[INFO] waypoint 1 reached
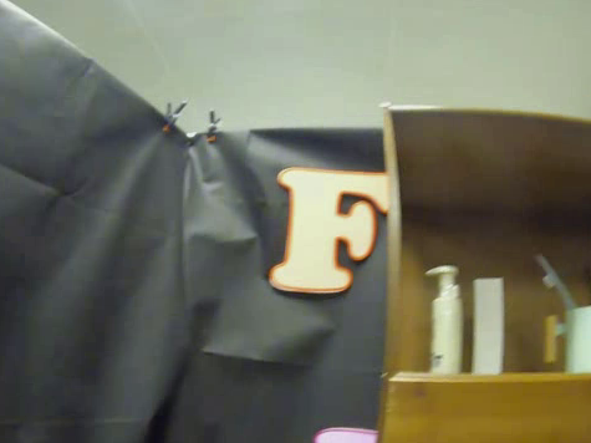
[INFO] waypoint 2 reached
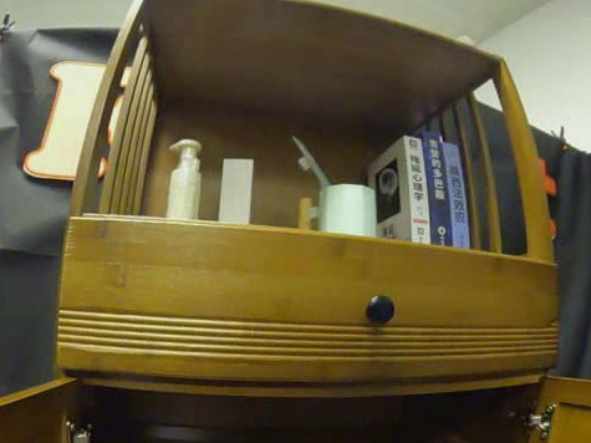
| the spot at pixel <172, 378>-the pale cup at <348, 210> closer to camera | the spot at pixel <172, 378> |
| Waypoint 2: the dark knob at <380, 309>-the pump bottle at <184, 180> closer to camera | the dark knob |
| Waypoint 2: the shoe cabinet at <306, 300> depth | 33 centimeters |
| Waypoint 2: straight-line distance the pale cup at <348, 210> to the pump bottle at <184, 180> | 24 centimeters |
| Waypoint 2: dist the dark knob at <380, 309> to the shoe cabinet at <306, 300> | 7 centimeters |
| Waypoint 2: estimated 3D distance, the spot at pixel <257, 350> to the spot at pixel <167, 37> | 56 centimeters |
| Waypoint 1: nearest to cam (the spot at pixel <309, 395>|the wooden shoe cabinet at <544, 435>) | the wooden shoe cabinet at <544, 435> |
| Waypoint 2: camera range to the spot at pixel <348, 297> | 34 centimeters |
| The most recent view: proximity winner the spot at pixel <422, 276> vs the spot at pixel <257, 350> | the spot at pixel <257, 350> |
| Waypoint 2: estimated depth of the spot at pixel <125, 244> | 30 centimeters |
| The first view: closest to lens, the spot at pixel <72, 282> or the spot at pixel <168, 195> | the spot at pixel <72, 282> |
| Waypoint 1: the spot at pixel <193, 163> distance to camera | 85 centimeters |
